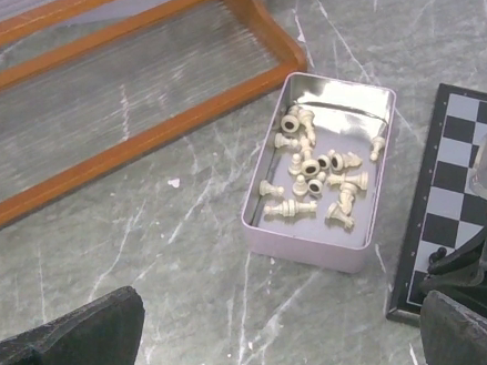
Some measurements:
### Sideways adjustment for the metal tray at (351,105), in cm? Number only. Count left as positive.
-5.9

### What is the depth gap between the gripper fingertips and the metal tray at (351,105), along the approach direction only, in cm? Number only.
36.7

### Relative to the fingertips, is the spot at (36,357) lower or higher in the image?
lower

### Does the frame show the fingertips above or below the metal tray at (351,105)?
below

